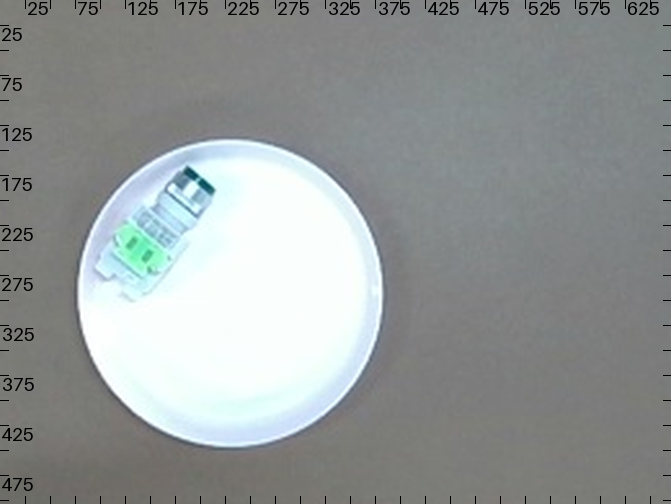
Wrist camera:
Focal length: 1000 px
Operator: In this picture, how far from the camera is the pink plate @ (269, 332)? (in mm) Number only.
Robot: 618
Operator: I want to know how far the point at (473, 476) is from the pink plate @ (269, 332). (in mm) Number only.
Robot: 158
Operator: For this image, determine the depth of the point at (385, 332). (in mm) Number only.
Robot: 626
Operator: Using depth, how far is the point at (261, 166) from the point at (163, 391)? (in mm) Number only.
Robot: 150
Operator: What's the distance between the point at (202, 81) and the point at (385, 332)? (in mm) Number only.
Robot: 190
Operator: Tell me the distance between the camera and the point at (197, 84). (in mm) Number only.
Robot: 624
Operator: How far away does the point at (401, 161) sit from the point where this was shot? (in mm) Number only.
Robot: 630
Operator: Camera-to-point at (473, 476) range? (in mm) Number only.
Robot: 625
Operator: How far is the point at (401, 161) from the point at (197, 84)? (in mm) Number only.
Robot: 133
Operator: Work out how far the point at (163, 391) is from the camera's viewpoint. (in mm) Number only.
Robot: 609
